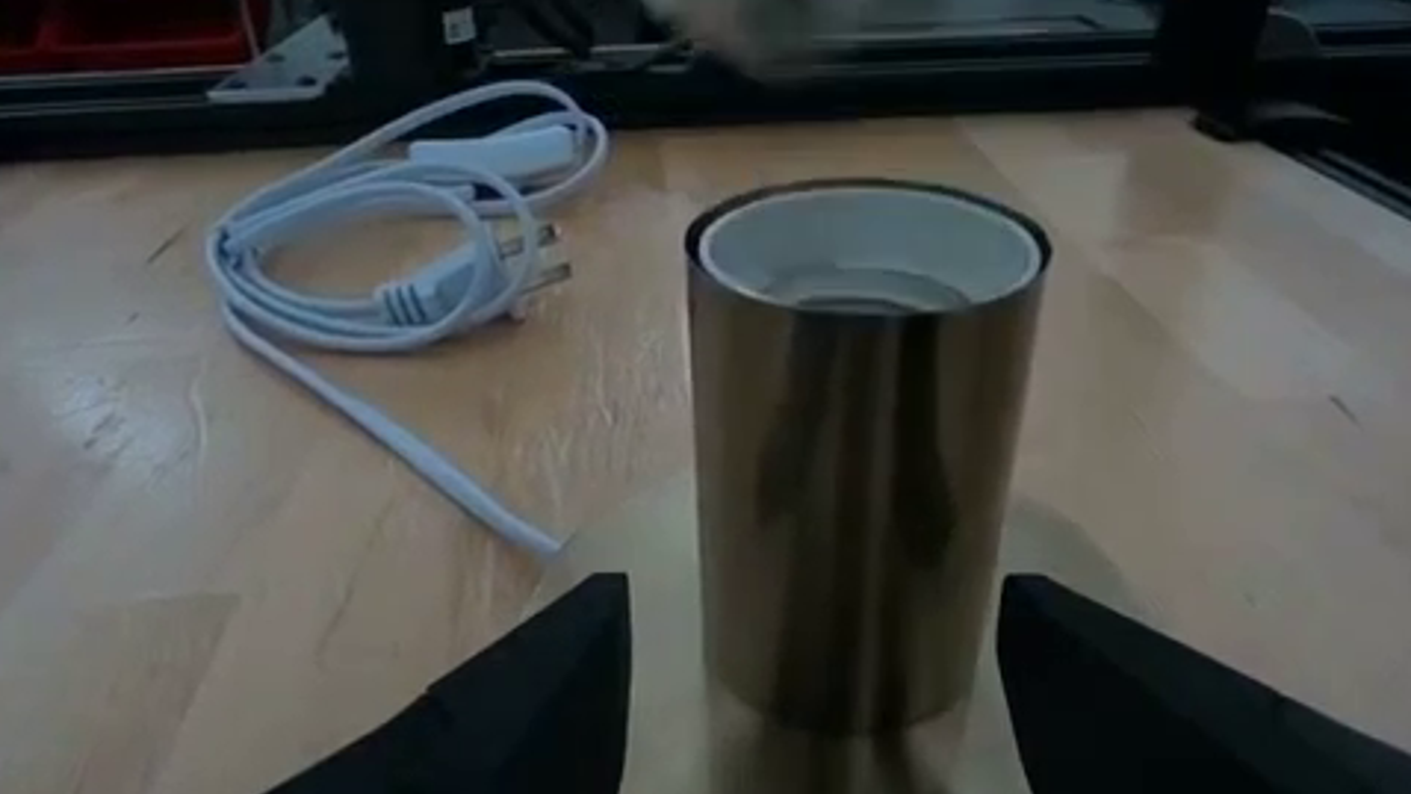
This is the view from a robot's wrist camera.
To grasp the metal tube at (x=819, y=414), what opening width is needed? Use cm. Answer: 3.7 centimeters
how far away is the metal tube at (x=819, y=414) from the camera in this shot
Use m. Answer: 0.103 meters
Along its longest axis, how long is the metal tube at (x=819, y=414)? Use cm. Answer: 7.2 centimeters
